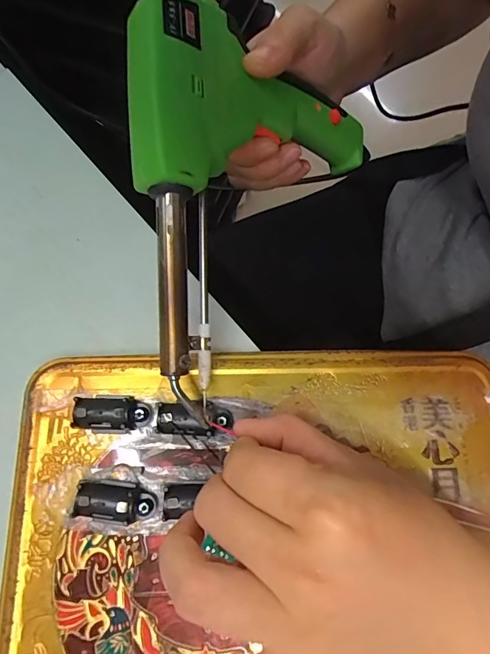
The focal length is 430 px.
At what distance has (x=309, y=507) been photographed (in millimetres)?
129

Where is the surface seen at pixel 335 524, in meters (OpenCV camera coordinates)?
(0.027, 0.058, 0.125)

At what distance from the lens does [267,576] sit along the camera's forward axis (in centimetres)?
12.9

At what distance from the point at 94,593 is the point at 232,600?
0.098 metres

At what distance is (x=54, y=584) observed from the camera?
7.55 inches

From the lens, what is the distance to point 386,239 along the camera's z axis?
386 millimetres

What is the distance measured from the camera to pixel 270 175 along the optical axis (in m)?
0.243

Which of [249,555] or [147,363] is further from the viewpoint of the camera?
[147,363]

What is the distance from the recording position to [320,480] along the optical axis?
5.31 inches

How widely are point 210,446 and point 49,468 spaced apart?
78mm

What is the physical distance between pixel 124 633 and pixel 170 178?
0.645 feet

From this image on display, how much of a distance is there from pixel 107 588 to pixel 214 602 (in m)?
0.092

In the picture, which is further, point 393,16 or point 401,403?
point 393,16

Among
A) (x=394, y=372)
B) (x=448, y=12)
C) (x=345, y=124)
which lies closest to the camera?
(x=394, y=372)

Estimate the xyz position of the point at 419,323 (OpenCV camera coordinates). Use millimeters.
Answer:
(144, -3, 354)

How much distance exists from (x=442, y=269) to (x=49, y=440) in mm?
298

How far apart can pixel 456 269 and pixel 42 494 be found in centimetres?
31.3

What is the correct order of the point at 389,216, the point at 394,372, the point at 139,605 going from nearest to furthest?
the point at 139,605, the point at 394,372, the point at 389,216

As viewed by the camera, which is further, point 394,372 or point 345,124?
point 345,124

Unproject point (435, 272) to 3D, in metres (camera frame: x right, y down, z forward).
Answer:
(0.151, -0.043, 0.340)

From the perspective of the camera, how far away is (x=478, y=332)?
31.1 cm

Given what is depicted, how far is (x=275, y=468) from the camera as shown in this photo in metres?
0.143

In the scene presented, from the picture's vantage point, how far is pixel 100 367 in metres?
0.218
